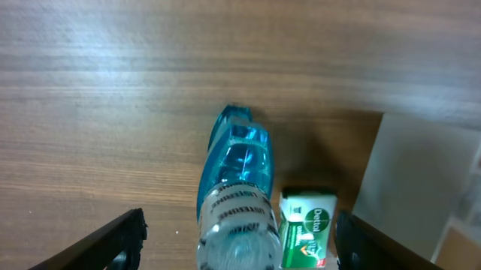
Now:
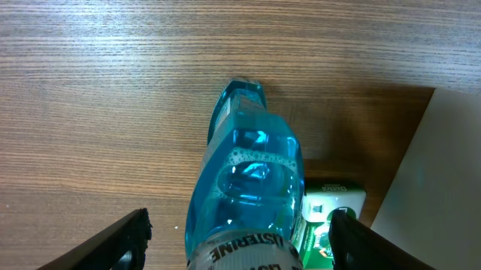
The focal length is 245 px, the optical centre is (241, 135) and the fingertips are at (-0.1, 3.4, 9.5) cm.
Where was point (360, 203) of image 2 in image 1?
[332, 205]
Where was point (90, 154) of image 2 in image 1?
[108, 165]
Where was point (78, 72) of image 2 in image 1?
[106, 98]
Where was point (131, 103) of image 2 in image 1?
[146, 123]
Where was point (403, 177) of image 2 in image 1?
[368, 184]
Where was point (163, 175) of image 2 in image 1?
[168, 184]
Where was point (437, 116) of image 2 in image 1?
[387, 134]
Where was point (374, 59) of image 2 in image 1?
[335, 91]
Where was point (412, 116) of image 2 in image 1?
[368, 134]
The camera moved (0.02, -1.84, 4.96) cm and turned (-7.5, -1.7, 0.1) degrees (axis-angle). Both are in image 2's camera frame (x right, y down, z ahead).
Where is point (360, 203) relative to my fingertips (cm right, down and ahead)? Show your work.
Match in image 1: (332, 205)
Lens distortion: small
Corrected for the turn = (332, 205) rotated by (7.5, 1.7, -0.1) degrees = (338, 172)
Parallax in y = 172 - 203 = -31 px
Pixels from centre = 172 - 135 = 37 px
Depth = (focal length · move down - pixels from centre · move ahead) / parallax = (245 · (-1.84) - 37 · 4.96) / (-31) = (-450.8 - 183.52) / (-31) = -634.32 / (-31) = 20.5 cm
Right of the camera ≈ 10.1 cm
Down from the camera ≈ 5.8 cm
From the fingertips = (right, down, depth) - fingertips = (10.1, 5.8, 20.5) - (-0.1, 3.4, 9.5) = (10.2, 2.4, 11.0) cm
Between the fingers? no
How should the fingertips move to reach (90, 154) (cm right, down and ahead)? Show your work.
Match in image 1: (108, 165)
Lens distortion: small
Corrected for the turn = (108, 165) rotated by (7.5, 1.7, -0.1) degrees = (118, 133)
Parallax in x = 118 - 90 = 28 px
Pixels from centre = 118 - 241 = -123 px
Depth = (focal length · move right - pixels from centre · move ahead) / parallax = (245 · 0.02 - (-123) · 4.96) / 28 = (4.9 - (-610.08)) / 28 = 614.98 / 28 = 22.0 cm
Right of the camera = (x - centre x) · depth / focal length = (90 - 241) · 22.0 / 245 = -13.6 cm
Down from the camera = (y - centre y) · depth / focal length = (154 - 135) · 22.0 / 245 = 1.7 cm
From the fingertips = (right, down, depth) - fingertips = (-13.6, 1.7, 22.0) - (-0.1, 3.4, 9.5) = (-13.5, -1.7, 12.5) cm
Between the fingers? no
